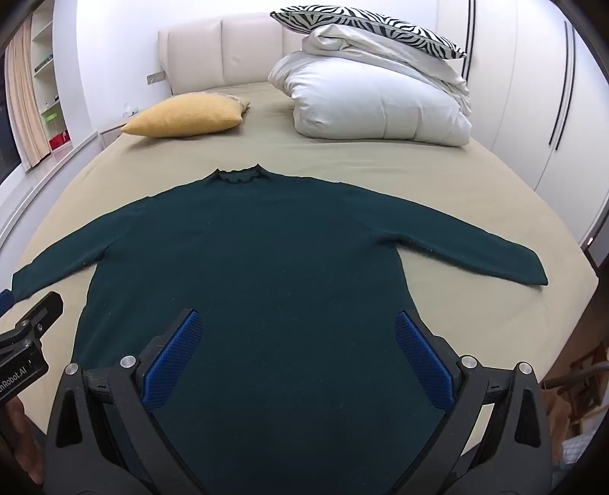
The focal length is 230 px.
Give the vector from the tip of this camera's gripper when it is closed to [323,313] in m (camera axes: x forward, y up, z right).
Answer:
(0.151, -0.042, 0.025)

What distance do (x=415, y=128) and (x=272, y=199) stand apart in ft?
2.00

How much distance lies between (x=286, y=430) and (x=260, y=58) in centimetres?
201.0

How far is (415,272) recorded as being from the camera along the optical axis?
32.9 cm

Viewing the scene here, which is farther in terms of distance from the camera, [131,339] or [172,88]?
[172,88]

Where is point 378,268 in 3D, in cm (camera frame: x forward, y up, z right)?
(33.1, -2.8, 11.1)

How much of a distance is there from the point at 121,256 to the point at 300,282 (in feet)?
1.04

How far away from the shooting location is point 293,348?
24.5cm

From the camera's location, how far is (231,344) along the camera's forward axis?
243mm

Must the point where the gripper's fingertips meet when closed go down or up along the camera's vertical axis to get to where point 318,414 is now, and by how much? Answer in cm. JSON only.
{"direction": "down", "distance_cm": 12.8}

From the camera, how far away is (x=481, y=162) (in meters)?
0.71

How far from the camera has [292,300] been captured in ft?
0.96

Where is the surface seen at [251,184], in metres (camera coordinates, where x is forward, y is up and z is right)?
(0.476, 0.136, -0.107)

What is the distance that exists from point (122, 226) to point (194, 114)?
49.8 centimetres

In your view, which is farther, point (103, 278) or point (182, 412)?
point (103, 278)

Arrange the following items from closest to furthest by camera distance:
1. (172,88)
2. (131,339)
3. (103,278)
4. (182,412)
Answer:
(182,412)
(131,339)
(103,278)
(172,88)

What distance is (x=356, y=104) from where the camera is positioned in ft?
1.96

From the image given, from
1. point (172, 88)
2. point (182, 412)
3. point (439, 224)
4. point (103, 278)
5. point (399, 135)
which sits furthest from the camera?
point (172, 88)

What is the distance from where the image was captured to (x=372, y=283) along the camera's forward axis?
313 mm

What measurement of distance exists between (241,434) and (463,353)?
0.28 m

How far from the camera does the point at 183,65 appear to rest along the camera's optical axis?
4.164ft

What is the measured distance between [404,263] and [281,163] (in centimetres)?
38.2

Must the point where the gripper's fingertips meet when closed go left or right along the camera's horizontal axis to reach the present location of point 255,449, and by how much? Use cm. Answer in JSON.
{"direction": "left", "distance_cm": 4.6}

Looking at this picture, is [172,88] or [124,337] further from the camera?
[172,88]

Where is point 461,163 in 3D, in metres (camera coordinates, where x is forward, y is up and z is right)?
(0.654, 0.302, 0.562)

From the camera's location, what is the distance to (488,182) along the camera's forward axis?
1.952 feet

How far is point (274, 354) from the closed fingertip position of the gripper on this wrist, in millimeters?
138
